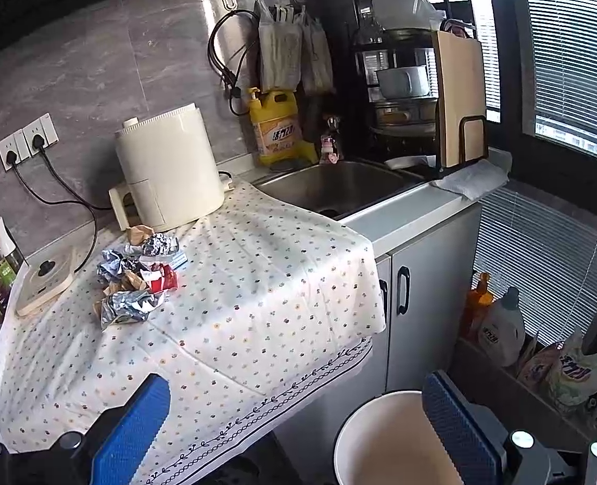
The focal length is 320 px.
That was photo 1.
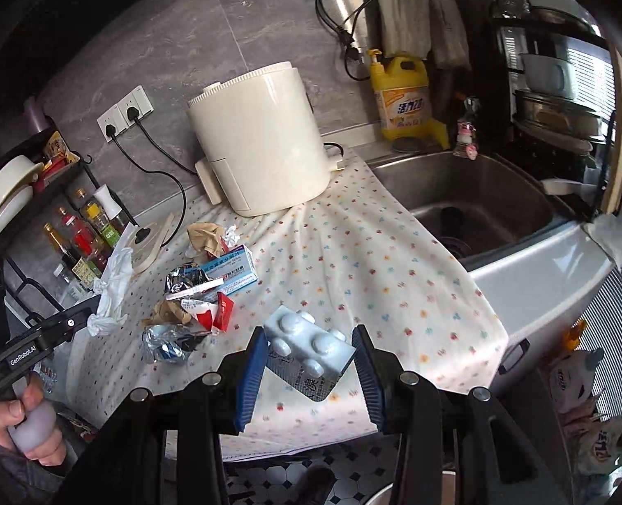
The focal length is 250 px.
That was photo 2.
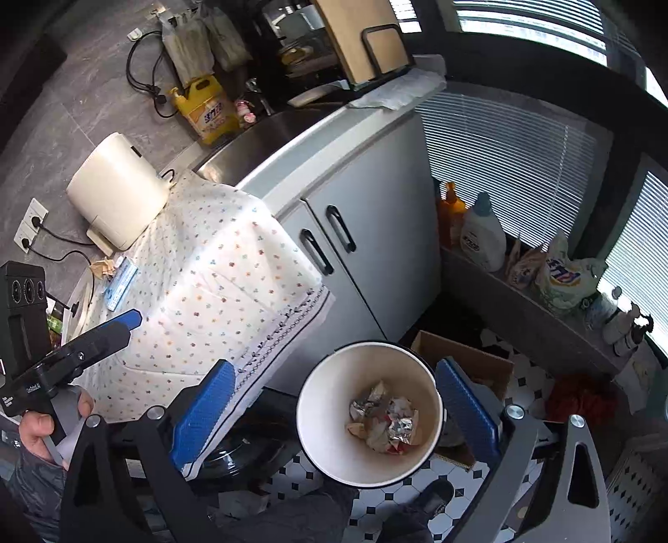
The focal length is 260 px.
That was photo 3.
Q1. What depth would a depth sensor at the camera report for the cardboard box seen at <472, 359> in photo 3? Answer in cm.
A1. 59.8 cm

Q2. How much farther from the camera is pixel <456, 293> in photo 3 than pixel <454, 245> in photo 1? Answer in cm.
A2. 26.6 cm

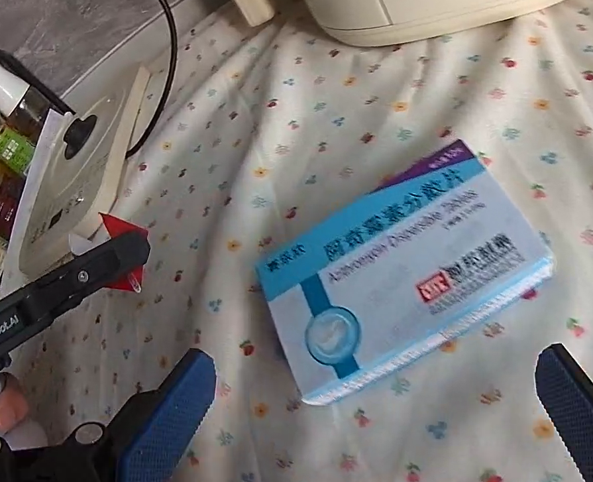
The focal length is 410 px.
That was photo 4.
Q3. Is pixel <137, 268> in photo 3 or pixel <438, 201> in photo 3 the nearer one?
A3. pixel <137, 268> in photo 3

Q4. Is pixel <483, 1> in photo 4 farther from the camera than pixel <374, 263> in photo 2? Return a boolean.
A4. false

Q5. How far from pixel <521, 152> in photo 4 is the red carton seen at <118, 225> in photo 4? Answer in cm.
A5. 20.5 cm

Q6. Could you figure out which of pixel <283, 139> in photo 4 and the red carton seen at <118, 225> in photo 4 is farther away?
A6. pixel <283, 139> in photo 4

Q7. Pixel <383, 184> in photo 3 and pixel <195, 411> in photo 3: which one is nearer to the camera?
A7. pixel <195, 411> in photo 3

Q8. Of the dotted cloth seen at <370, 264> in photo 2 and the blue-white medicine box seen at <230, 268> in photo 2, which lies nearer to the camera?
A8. the dotted cloth

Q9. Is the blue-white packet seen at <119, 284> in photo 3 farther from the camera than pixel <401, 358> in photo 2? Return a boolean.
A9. true

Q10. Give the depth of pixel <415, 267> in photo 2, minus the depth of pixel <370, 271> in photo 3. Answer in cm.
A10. -32.9 cm

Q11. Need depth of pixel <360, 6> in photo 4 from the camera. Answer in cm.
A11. 20.5 cm

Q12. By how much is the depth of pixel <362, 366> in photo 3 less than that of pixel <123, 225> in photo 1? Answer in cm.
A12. 22.2 cm

